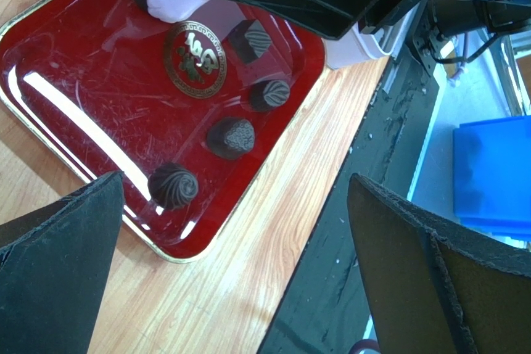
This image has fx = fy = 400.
**Reading the photo left to right like a line of English text, do you come to the red tray @ (93,84) after or before the photo's centre?**
before

**Sliding the red tray @ (93,84) straight sideways out of the frame, which way is the shorter trip, right or left?**
left

